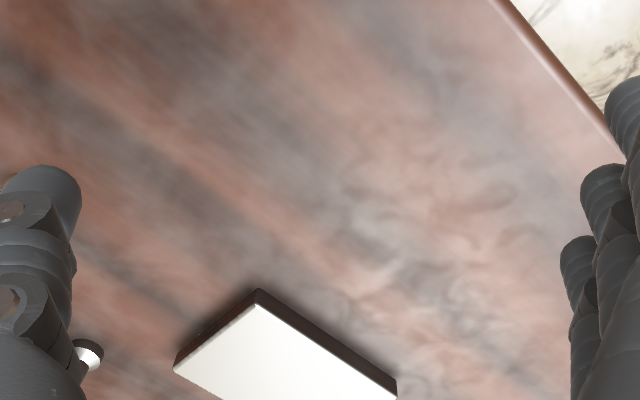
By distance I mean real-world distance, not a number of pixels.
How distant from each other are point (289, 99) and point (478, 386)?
273 mm

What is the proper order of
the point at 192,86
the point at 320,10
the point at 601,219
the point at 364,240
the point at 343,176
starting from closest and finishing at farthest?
the point at 601,219 → the point at 320,10 → the point at 192,86 → the point at 343,176 → the point at 364,240

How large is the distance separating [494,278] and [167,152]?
0.220 metres

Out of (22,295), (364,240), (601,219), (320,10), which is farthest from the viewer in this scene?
(364,240)

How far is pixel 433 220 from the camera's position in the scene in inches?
12.21

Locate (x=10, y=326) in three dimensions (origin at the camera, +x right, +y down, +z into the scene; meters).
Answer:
(-0.051, 0.021, 0.084)

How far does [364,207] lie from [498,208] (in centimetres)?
7.9

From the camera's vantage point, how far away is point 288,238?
32.3 cm

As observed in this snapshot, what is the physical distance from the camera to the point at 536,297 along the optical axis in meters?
0.342

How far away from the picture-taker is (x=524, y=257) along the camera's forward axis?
32.3 centimetres

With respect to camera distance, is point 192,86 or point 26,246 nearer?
point 26,246

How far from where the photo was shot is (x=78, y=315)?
1.220ft

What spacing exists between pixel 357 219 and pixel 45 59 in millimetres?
192

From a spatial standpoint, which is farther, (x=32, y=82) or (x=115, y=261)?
(x=115, y=261)

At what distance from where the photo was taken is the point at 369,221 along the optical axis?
31.3 cm

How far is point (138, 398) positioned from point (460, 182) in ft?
1.048

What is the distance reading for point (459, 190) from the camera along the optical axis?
0.976 feet

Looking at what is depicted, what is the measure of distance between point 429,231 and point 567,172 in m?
0.085

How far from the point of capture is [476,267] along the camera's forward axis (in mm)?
329

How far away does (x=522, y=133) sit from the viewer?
27.5 cm

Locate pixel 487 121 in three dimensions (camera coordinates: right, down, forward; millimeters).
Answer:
(90, -42, 272)

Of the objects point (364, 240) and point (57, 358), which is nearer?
point (57, 358)

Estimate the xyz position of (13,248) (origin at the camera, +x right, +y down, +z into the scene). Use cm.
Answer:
(-6.2, 1.0, 10.2)
